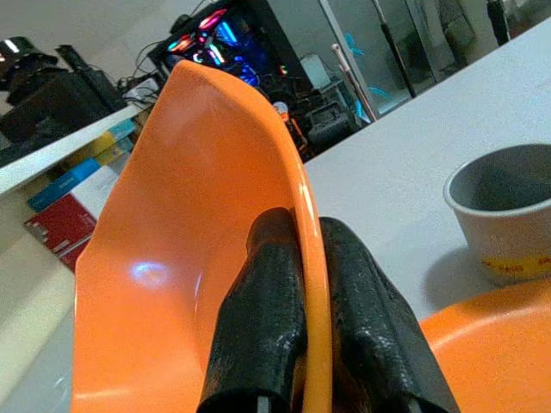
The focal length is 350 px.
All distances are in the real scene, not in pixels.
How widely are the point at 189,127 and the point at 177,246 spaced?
8.1 centimetres

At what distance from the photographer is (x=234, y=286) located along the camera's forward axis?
0.065 metres

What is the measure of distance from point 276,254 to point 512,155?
0.238m

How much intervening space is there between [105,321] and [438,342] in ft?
0.686

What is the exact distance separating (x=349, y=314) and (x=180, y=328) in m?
0.150

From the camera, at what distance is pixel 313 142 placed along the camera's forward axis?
0.808 meters

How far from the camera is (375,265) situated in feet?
0.225

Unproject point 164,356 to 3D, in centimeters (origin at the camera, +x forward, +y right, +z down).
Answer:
(18.1, -5.9, 8.0)

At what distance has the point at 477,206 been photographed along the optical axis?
0.250 metres

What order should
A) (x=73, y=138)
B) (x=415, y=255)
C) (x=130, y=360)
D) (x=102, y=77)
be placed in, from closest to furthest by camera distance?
(x=130, y=360) → (x=415, y=255) → (x=73, y=138) → (x=102, y=77)

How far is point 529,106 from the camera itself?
43.0 cm

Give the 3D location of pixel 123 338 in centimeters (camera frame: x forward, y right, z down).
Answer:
(19.0, -8.4, 7.4)

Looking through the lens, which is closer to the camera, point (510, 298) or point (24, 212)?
point (510, 298)

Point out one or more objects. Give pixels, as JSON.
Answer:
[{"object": "grey cup", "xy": [504, 212]}]

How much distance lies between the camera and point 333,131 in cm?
79.4

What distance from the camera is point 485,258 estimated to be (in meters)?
0.233

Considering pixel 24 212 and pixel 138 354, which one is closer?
pixel 138 354

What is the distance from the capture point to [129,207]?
19.3cm
